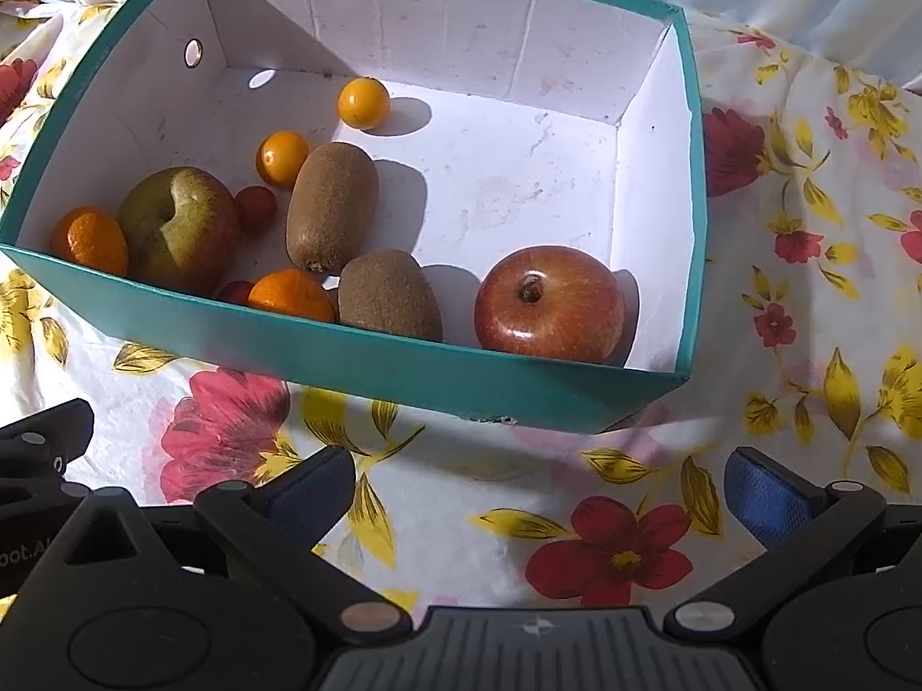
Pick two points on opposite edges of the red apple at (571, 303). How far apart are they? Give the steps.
Real size ≈ 6.7 cm
Edge pixels: (477, 293), (624, 310)
Size in pixels = √((624 − 477)² + (310 − 293)²) = 148 px
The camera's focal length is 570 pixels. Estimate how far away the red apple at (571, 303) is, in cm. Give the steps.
Distance = focal length × real size / size in pixels = 570 × 6.7 / 148 = 25.8 cm
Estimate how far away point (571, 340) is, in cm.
24.0
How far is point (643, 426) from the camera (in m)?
0.286
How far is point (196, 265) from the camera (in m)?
0.227
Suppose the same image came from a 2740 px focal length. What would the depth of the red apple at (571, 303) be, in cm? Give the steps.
Distance = focal length × real size / size in pixels = 2740 × 6.7 / 148 = 124.0 cm
